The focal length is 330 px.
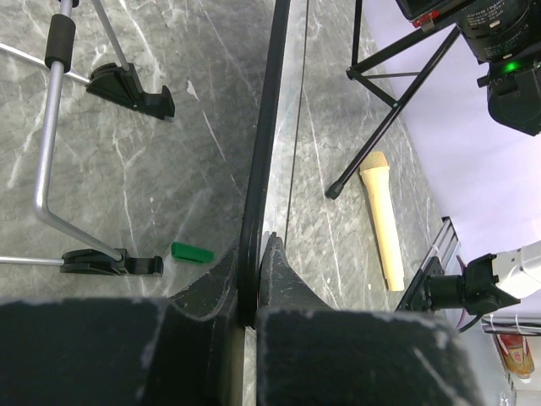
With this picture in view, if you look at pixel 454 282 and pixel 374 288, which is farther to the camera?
pixel 454 282

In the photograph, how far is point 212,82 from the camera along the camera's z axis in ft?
1.251

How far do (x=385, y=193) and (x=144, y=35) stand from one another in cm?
41.8

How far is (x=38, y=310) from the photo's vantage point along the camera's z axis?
0.034 m

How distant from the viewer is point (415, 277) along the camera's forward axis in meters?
0.648

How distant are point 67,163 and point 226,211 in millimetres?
154

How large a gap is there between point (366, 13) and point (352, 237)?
61.6 cm

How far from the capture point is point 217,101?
381 mm

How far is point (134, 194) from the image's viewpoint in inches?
11.31

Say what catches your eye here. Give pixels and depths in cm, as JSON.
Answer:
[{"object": "green cap", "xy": [190, 252], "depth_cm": 30.7}]

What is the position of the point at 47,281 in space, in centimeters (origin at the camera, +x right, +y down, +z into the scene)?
(-15.5, 5.3, 22.9)

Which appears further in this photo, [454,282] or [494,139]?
[494,139]

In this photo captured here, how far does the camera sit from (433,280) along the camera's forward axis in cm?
64.7

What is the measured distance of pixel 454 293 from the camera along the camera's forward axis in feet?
1.986

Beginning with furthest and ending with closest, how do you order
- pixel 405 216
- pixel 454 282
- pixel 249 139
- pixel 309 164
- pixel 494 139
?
1. pixel 494 139
2. pixel 405 216
3. pixel 454 282
4. pixel 309 164
5. pixel 249 139

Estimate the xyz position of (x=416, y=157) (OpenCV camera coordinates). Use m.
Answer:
(0.358, -0.116, 0.803)

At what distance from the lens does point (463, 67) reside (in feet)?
2.402

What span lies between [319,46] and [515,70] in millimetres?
342
